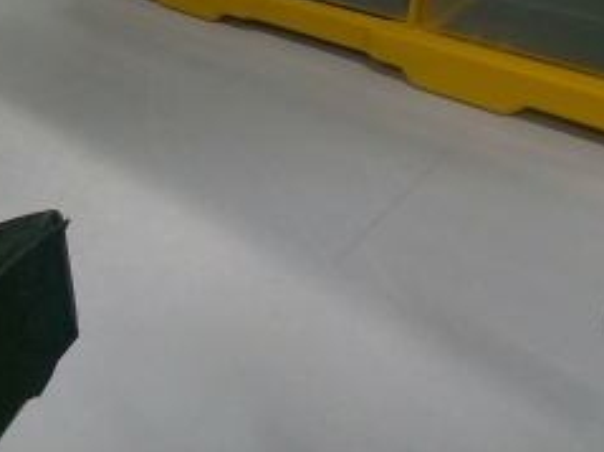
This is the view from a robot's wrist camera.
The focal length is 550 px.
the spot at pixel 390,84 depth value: 28.1 centimeters.
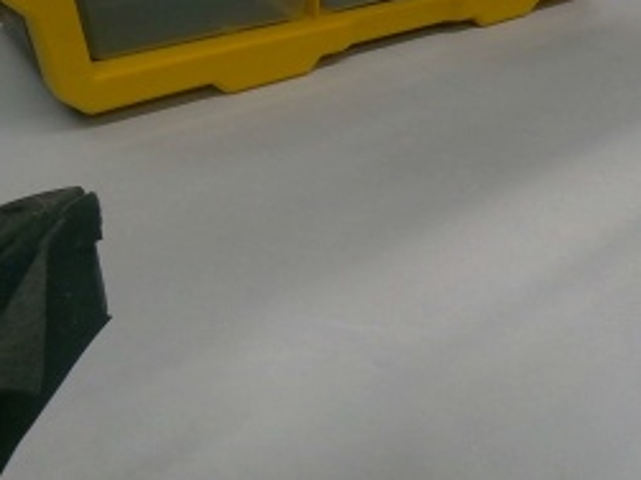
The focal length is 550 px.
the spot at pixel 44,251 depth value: 7.6 centimeters.
